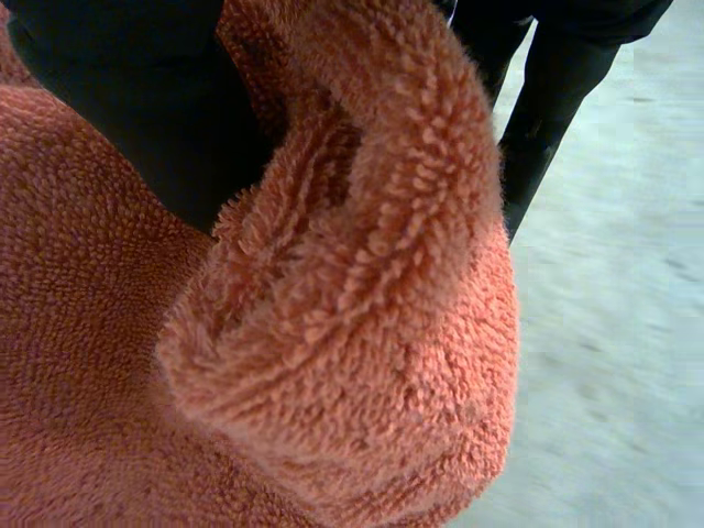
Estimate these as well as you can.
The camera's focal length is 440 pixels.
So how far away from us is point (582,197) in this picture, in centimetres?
61 centimetres
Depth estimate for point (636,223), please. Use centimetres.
59 centimetres
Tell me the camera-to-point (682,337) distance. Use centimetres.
52 centimetres
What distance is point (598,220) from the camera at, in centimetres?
59 centimetres
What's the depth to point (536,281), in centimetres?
54 centimetres
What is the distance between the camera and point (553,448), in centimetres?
45 centimetres
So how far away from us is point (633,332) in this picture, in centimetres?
51 centimetres
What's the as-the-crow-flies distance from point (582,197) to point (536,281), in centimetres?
16 centimetres
